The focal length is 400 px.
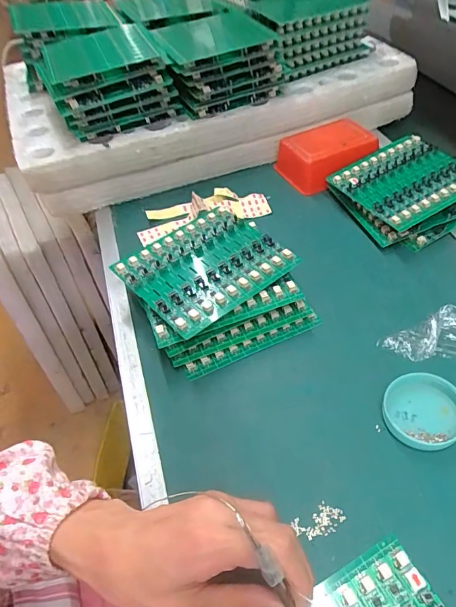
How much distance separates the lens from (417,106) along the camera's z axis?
62.8 cm

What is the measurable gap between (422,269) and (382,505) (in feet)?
0.864

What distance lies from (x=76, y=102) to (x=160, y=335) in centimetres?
32.8

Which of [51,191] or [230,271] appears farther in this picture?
[51,191]

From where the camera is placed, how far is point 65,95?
1.764ft

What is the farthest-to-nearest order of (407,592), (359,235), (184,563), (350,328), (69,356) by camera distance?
(69,356), (359,235), (350,328), (407,592), (184,563)

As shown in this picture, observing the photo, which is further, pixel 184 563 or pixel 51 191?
pixel 51 191

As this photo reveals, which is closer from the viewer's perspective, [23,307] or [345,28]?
[345,28]

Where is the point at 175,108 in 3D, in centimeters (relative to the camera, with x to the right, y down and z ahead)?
(-6.0, -24.5, 56.9)

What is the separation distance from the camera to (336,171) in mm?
530

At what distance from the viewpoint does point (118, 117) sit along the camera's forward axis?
555 millimetres

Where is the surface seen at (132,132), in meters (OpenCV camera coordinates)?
(-0.113, -0.208, 0.558)

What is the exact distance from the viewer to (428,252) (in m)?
0.441

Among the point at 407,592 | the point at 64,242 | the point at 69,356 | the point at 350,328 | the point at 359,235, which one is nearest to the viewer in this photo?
the point at 407,592

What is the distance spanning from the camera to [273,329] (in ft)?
1.262

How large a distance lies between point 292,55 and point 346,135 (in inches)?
5.55

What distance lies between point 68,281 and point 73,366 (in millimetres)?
287

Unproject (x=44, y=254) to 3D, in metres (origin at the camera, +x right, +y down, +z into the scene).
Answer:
(-0.380, -0.094, 0.942)

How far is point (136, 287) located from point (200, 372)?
10.2 cm

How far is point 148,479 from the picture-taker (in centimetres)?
30.8

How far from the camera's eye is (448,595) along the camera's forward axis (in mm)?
218

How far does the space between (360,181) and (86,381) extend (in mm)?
983

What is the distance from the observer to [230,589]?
21.3 cm
